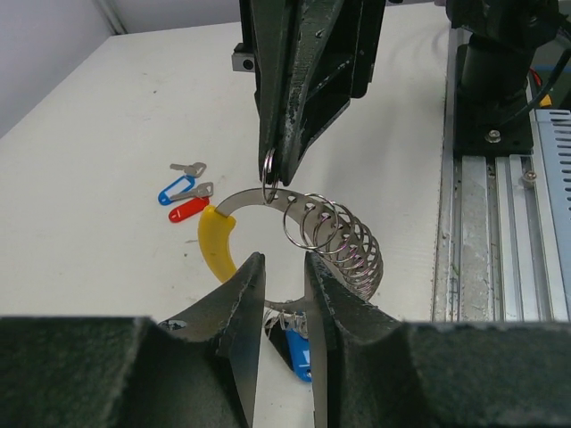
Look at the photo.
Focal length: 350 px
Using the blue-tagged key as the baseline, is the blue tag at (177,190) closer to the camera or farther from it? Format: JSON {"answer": "farther"}
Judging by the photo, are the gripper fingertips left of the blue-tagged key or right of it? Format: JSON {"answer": "left"}
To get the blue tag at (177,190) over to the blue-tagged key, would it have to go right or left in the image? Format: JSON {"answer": "right"}
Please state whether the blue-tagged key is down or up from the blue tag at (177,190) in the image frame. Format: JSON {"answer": "down"}
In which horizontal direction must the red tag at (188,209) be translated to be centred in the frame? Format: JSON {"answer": "right"}
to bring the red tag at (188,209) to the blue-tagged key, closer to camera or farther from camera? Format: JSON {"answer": "closer"}
